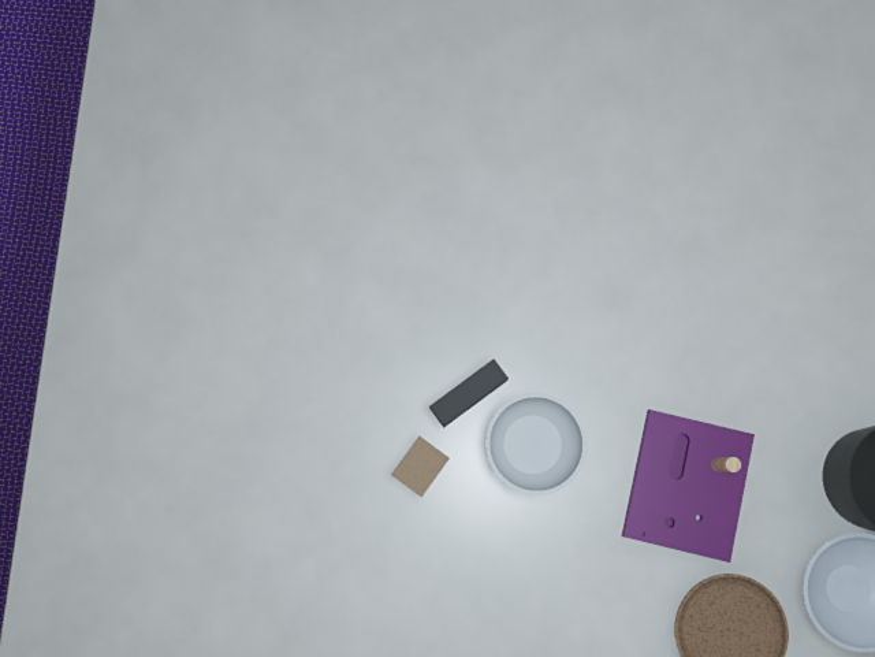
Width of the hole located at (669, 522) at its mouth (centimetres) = 1.1
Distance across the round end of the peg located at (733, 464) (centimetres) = 1.5
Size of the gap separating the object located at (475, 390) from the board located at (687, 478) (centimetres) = 15.7
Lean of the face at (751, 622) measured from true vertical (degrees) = 90
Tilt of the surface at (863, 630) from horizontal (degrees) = 39
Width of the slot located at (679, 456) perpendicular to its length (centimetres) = 1.6
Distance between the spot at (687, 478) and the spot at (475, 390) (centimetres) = 24.8
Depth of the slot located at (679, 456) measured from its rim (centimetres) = 0.9
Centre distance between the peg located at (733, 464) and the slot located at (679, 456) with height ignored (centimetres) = 4.2
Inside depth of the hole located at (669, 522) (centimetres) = 1.0
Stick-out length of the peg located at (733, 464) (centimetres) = 5.4
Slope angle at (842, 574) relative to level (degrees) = 1
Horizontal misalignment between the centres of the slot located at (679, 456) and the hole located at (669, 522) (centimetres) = 7.1
